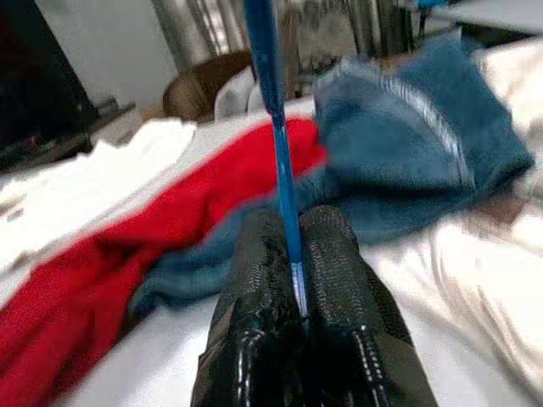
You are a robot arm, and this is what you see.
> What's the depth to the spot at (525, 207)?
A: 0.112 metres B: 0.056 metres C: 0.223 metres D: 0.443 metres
C: 0.223 metres
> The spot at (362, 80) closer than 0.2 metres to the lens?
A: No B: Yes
A: No
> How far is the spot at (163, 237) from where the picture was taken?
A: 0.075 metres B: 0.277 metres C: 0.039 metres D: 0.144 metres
B: 0.277 metres
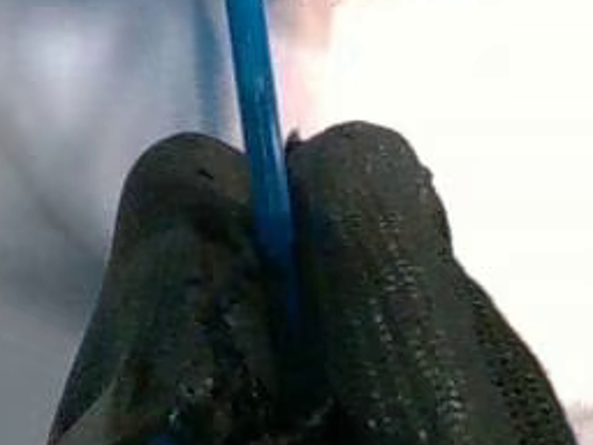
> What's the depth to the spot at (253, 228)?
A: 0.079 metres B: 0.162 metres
A: 0.079 metres
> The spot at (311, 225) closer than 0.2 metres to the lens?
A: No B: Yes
B: Yes
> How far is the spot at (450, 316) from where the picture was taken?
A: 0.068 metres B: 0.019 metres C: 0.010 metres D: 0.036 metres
A: 0.068 metres
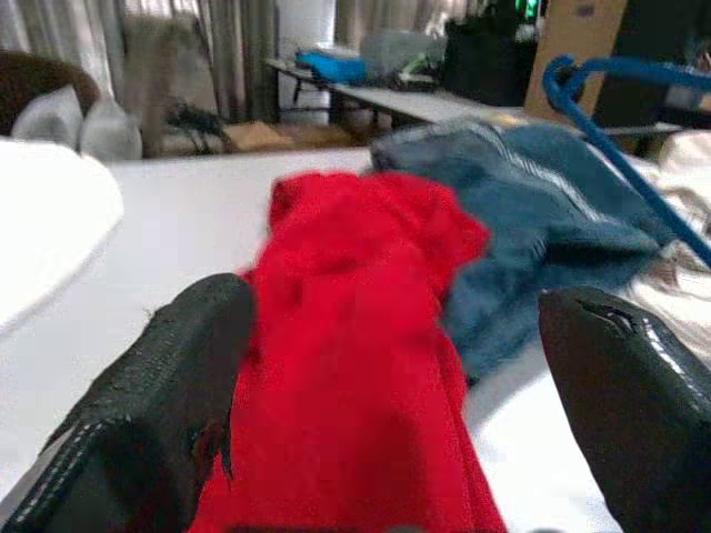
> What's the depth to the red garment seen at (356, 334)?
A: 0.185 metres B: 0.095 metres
A: 0.185 metres
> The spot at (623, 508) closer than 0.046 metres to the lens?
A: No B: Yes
A: No
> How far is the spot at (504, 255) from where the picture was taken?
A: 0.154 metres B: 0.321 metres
B: 0.321 metres
